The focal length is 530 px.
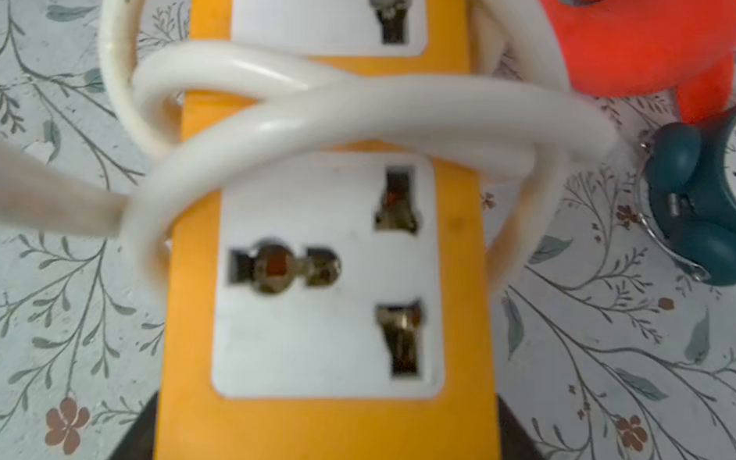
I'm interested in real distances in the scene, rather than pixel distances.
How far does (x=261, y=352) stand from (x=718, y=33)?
1.102ft

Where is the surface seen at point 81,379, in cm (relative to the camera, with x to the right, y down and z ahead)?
(-12.7, 5.9, 23.6)

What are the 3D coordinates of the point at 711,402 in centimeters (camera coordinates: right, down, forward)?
(18.3, 8.2, 31.9)

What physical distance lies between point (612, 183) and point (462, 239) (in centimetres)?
28.7

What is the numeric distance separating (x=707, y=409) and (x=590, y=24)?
206 millimetres

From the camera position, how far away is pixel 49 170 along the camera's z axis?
72 millimetres

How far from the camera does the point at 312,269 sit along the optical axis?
80 millimetres

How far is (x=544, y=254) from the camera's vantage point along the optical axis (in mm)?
311

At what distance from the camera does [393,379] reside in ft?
0.26

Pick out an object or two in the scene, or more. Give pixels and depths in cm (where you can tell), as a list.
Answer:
- cord (313, 105)
- power strip (330, 186): 7.9 cm

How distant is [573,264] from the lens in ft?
1.03

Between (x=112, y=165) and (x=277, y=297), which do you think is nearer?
(x=277, y=297)

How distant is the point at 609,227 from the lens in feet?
1.07

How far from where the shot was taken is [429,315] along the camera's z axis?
0.08 metres

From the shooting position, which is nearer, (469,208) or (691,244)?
(469,208)

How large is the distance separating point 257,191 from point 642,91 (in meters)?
0.32

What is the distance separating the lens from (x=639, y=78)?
0.32 metres

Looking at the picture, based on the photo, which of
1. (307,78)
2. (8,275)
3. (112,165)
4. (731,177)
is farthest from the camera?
(731,177)
